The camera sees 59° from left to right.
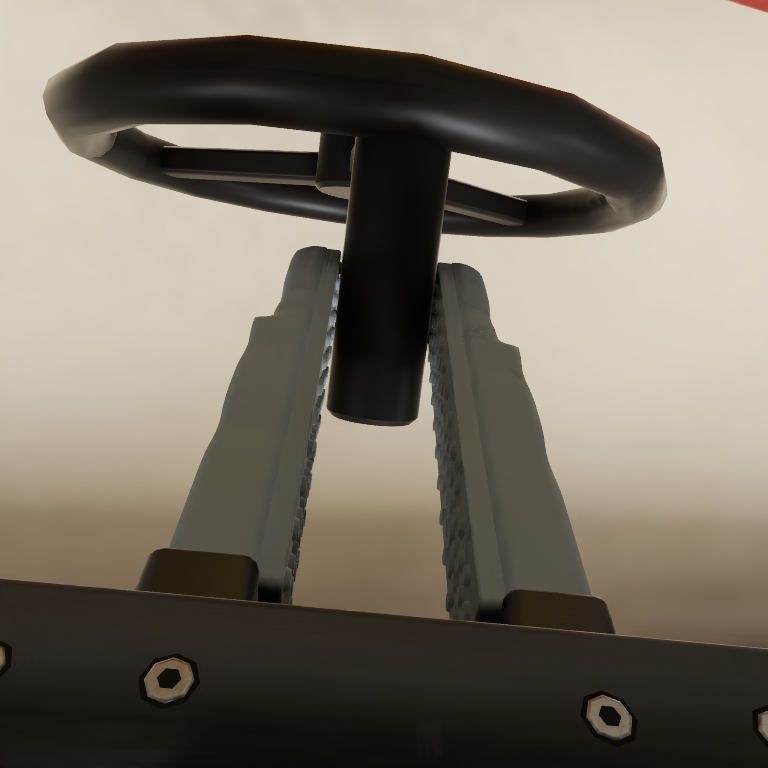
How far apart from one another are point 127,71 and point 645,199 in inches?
5.33

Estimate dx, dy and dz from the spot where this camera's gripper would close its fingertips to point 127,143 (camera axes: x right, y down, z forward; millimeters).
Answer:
(-87, -57, 62)

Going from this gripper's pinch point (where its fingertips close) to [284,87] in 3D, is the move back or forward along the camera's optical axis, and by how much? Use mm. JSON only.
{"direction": "back", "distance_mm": 29}

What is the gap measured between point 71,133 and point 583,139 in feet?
0.439

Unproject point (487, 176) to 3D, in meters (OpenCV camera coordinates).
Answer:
(0.079, -0.158, 0.514)

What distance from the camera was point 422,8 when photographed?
48.2 centimetres

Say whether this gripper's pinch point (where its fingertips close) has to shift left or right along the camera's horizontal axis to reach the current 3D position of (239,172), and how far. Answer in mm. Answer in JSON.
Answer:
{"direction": "left", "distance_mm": 52}

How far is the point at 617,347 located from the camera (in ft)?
1.866

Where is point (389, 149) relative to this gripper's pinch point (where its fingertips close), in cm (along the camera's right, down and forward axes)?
(0.1, -2.6, -2.3)

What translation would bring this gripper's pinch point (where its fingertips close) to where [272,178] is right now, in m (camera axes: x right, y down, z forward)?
(-0.040, -0.049, 0.074)

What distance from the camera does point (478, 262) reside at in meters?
0.522

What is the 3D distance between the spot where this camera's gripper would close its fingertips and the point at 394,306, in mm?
21

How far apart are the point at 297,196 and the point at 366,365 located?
0.588 feet

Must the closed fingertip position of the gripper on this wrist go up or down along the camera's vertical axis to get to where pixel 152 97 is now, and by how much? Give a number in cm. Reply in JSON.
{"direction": "up", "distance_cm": 3.9}

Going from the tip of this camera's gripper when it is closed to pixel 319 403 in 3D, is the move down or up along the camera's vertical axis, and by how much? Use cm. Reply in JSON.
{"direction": "down", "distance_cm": 2.7}

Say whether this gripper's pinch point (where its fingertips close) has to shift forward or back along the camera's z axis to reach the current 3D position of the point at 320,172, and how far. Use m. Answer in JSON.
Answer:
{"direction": "forward", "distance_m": 0.059}

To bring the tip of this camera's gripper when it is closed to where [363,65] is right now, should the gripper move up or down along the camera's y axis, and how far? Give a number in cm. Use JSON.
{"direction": "up", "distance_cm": 4.0}

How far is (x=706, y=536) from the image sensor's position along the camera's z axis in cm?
62.6

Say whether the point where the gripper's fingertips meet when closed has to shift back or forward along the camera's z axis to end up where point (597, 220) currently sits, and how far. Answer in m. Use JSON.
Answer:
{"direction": "forward", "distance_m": 0.069}

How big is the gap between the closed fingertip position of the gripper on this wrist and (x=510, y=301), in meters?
0.384
